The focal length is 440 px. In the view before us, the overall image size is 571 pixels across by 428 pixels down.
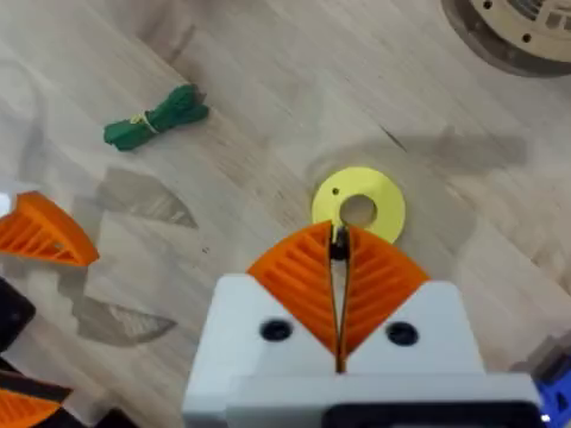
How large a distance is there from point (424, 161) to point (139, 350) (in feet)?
1.152

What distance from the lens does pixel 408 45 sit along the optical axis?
0.389 m

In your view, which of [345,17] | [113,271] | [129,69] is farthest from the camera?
[113,271]

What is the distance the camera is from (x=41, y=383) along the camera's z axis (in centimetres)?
31.8

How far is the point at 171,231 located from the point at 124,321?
0.112 metres

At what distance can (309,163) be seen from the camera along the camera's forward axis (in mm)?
419

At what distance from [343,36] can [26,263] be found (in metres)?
0.393

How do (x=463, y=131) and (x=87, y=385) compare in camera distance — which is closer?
(x=463, y=131)

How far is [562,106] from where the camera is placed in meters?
0.378

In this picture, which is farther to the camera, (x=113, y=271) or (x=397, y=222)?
(x=113, y=271)

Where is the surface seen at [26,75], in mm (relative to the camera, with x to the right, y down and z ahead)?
(-248, -134, 443)

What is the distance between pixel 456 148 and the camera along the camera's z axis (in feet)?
1.304

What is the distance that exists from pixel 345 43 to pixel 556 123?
0.209 metres

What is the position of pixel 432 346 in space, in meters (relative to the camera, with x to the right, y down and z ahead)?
(0.041, 0.037, 0.120)

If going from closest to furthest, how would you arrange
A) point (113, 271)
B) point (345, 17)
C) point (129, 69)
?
1. point (345, 17)
2. point (129, 69)
3. point (113, 271)

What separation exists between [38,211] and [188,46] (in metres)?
0.219

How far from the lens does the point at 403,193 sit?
0.411 metres

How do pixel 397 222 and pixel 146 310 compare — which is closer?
pixel 397 222

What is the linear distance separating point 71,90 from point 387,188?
1.041 feet

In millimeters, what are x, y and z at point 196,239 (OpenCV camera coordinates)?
(-88, 26, 447)

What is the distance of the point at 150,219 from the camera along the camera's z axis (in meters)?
0.450

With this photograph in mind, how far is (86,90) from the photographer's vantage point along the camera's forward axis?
43.7cm

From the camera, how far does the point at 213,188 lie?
43.6cm
